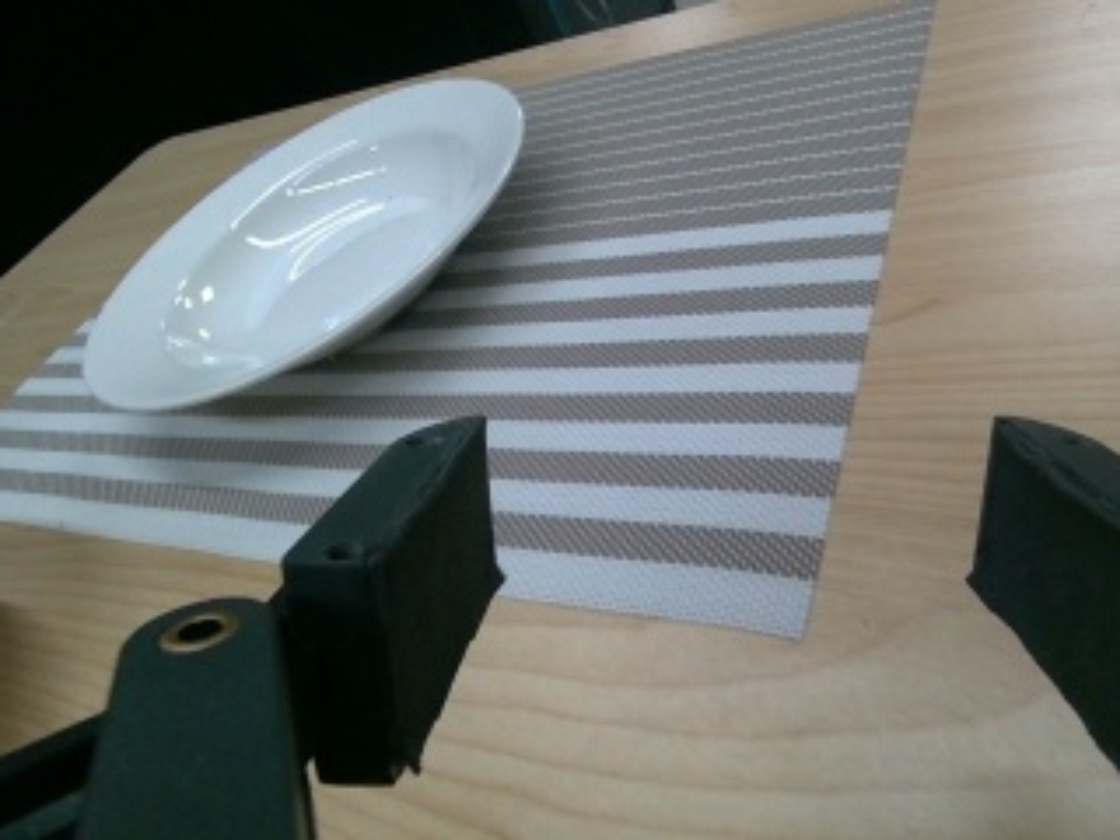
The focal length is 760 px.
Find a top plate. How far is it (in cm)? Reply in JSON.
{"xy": [316, 239], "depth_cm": 37.8}
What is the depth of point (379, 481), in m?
0.083
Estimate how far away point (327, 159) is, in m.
0.385
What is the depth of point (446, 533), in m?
0.084
